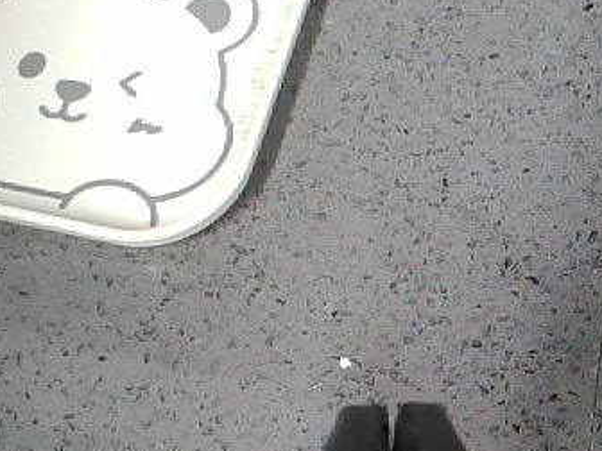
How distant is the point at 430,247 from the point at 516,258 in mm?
26

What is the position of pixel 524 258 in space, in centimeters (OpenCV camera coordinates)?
(6.7, 1.0, 26.0)

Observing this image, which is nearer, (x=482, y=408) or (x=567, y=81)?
(x=482, y=408)

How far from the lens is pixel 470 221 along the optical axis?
26.9 centimetres

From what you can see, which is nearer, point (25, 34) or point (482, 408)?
point (482, 408)

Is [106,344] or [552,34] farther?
[552,34]

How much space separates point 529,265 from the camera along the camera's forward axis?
259mm

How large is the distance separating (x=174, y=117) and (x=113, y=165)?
25 mm

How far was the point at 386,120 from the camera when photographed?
28.9 centimetres

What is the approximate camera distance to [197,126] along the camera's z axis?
294 mm

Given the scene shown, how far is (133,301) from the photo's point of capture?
270mm

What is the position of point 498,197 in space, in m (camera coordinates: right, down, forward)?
(0.062, -0.009, 0.271)

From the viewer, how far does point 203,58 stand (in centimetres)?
30.6

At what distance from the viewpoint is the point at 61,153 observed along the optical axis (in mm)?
295

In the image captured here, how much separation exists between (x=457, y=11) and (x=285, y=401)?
14.9cm

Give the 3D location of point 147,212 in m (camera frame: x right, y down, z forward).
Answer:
(-0.047, -0.004, 0.281)

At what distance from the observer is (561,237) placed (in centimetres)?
26.2

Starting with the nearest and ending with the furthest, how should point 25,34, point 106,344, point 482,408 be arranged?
point 482,408 → point 106,344 → point 25,34

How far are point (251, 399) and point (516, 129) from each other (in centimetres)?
12.0

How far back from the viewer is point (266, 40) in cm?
30.7

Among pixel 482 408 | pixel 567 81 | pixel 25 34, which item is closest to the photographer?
pixel 482 408

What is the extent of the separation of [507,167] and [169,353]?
0.119 m
